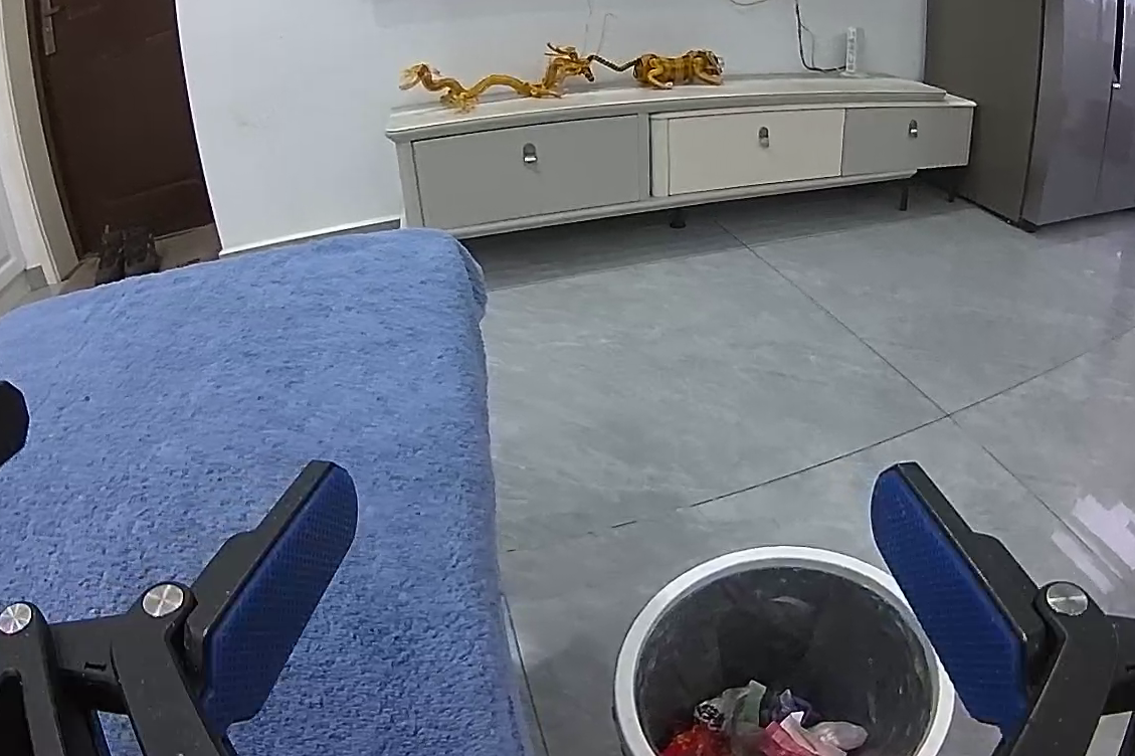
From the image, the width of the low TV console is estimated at 12in.
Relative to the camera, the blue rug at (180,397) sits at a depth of 13in.
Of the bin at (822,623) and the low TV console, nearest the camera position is the bin.
